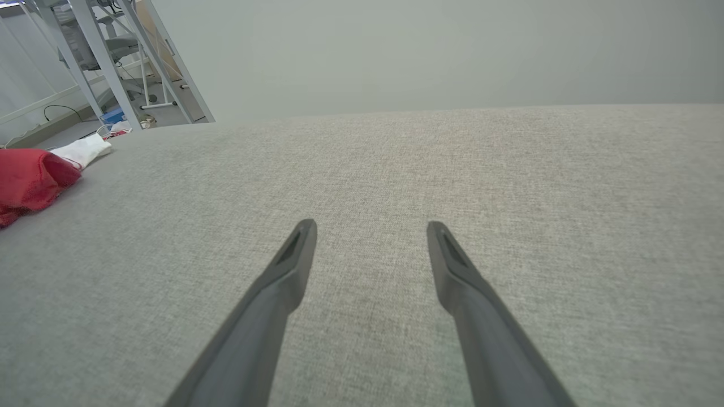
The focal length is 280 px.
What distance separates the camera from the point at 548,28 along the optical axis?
375 mm

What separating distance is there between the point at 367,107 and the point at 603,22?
37.3 cm

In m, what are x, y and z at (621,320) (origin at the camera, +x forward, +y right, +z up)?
(0.098, 0.096, -0.043)

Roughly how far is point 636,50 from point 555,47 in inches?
4.00

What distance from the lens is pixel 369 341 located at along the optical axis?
110 mm

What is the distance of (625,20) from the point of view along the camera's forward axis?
0.340 meters

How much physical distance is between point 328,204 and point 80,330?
0.153m

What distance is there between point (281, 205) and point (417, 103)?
0.404 meters

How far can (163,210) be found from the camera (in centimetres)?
21.4

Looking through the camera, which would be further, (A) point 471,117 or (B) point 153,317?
(A) point 471,117

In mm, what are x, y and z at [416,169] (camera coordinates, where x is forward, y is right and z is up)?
(194, 38, 23)

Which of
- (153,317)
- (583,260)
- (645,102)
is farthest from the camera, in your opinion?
(645,102)

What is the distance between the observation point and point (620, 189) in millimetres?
147

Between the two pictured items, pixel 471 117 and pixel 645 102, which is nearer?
pixel 471 117

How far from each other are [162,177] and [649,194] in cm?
36.3

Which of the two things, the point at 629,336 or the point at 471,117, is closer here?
the point at 629,336

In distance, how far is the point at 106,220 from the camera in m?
0.221

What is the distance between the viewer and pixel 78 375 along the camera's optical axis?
123 millimetres

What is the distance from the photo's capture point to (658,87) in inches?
14.66

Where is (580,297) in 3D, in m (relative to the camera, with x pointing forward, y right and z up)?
(0.107, 0.087, -0.038)

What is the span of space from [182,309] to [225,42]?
0.609m

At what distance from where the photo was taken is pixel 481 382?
0.201 feet

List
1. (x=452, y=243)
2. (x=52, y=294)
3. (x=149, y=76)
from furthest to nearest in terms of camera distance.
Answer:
(x=149, y=76)
(x=52, y=294)
(x=452, y=243)
